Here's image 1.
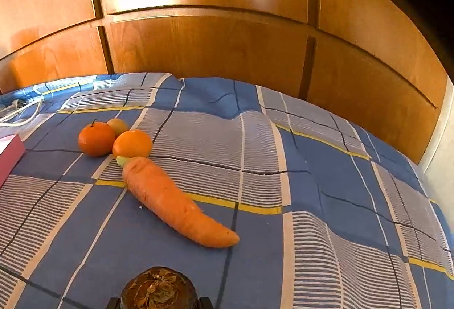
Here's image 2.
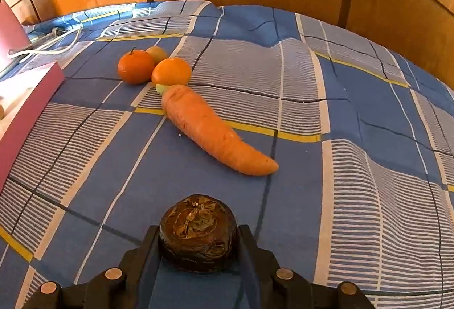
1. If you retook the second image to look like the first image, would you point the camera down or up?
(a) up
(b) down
(a) up
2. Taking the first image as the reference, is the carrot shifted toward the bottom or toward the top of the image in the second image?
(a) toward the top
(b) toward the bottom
(a) toward the top
